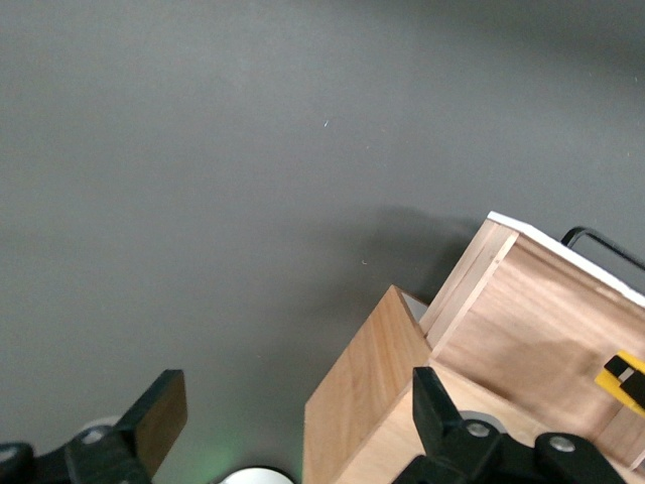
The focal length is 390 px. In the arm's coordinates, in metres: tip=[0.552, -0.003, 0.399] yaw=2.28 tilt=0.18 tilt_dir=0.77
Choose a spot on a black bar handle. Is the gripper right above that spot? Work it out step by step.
Black bar handle: pixel (576, 232)
Spot straight below the gripper: (315, 213)
Error right in the picture ≈ 0.289 m
Error up in the picture ≈ 0.000 m
Picture right, in the arm's axes = (cos(yaw), sin(yaw)) = (cos(2.28), sin(2.28)) = (-0.651, 0.759)
Picture up, in the arm's axes = (-sin(yaw), cos(yaw)) = (-0.759, -0.651)
Move = error right × picture right + error up × picture up = 0.289 × (-0.651, 0.759) + 0.000 × (-0.759, -0.651) = (-0.188, 0.219) m
Goal = tip + move = (0.552, -0.003) + (-0.188, 0.219) = (0.364, 0.216) m
Length of the move = √((-0.188)² + 0.219²) = 0.289 m
Lined up (within 0.02 m)? 0.289 ≥ 0.02, so no
